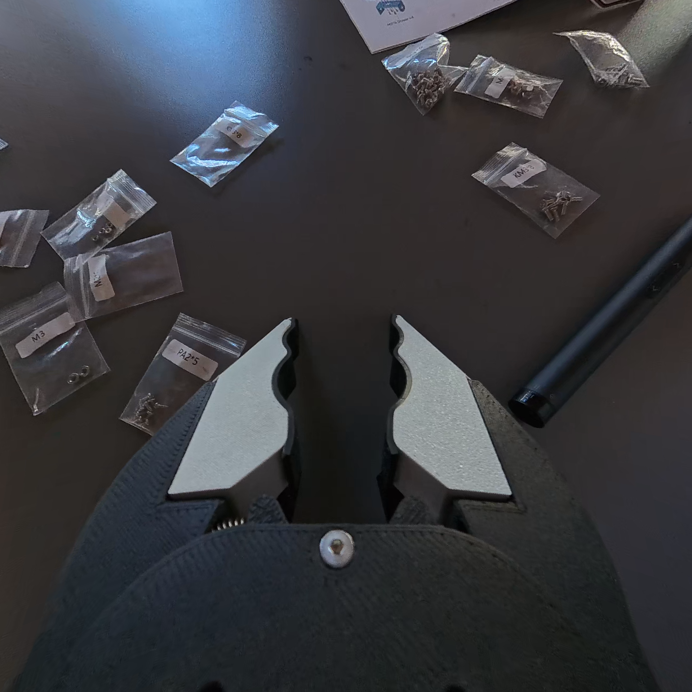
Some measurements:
which nearer the spot at pixel [285, 396] or the spot at pixel [604, 432]:
The spot at pixel [285, 396]
depth of the spot at pixel [425, 416]:
8.0 cm
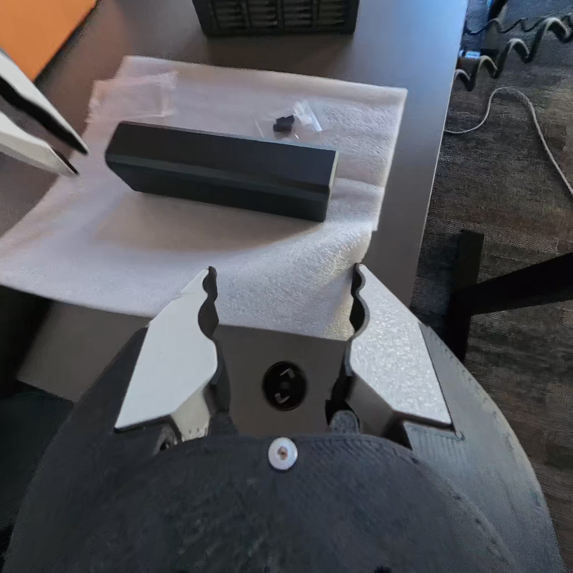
which nearer the spot at pixel [460, 415] or the spot at pixel [457, 16]:
The spot at pixel [460, 415]
depth of the spot at pixel [36, 297]:
20.6 cm
